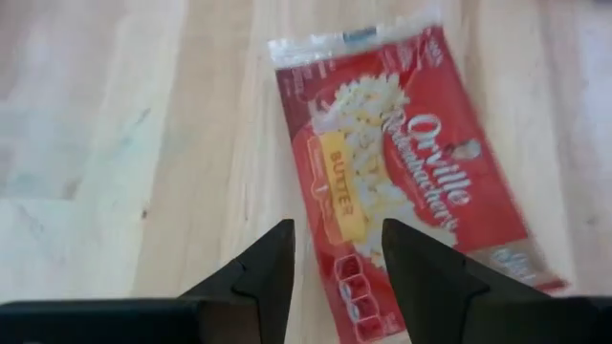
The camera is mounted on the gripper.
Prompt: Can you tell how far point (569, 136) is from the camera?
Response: About 0.175 metres.

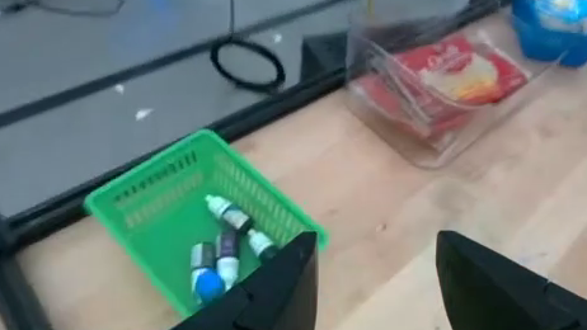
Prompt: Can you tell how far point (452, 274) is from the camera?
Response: About 0.089 metres.

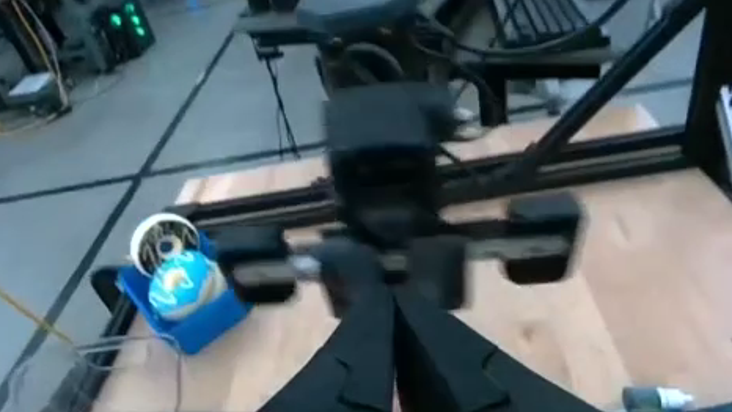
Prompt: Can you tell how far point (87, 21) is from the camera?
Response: About 4.156 metres.

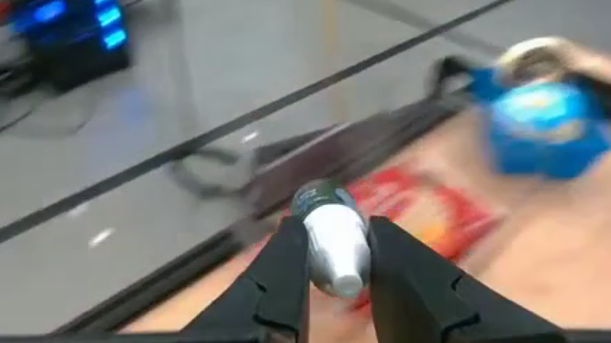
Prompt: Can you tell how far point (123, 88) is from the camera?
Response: About 2.134 metres.

